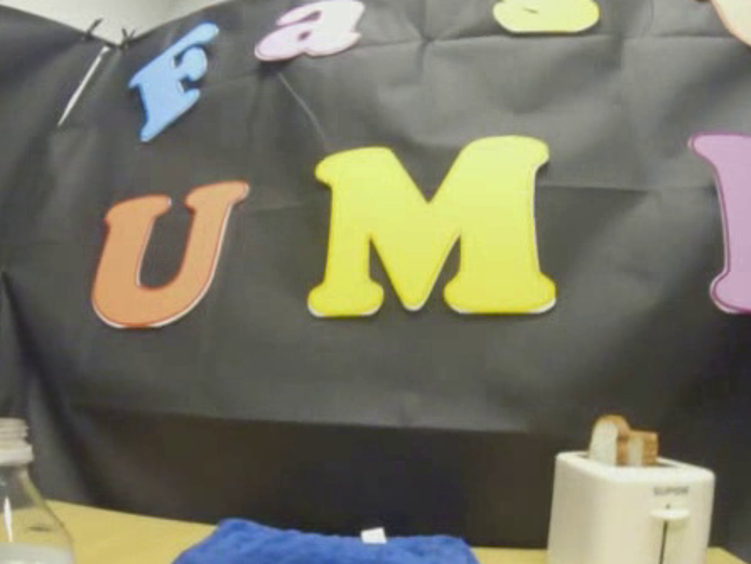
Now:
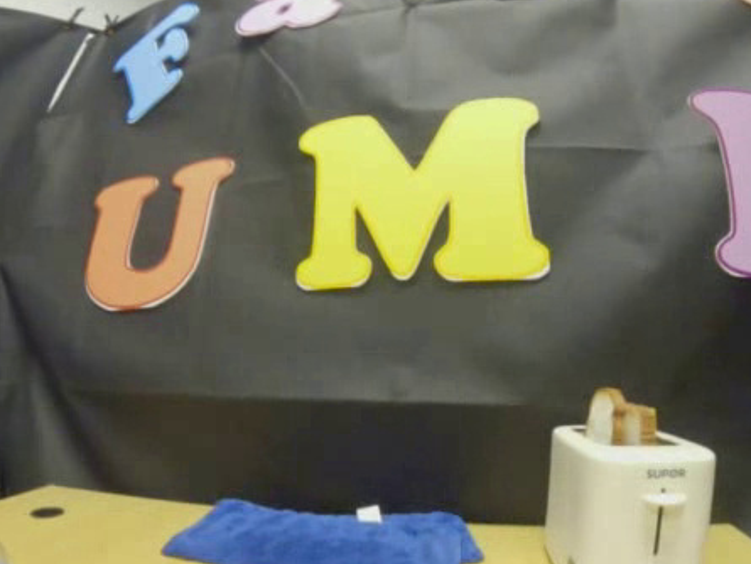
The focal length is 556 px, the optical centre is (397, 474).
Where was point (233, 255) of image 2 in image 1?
[245, 279]
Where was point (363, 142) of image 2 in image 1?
[379, 173]
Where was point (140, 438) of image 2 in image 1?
[141, 456]
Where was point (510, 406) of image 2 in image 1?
[513, 432]
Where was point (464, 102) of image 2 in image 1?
[478, 138]
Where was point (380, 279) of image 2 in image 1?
[391, 308]
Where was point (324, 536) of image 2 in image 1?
[334, 554]
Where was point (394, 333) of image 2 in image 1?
[402, 360]
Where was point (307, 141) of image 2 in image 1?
[324, 169]
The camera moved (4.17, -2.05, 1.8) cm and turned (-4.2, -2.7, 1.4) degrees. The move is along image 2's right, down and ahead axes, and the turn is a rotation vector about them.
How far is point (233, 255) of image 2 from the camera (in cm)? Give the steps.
In image 1: (245, 279)
Lens distortion: too large to triangulate
Depth by eye ≈ 79.6 cm
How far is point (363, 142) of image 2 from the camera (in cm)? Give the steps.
In image 1: (379, 173)
Lens distortion: too large to triangulate
Depth by eye ≈ 69.6 cm
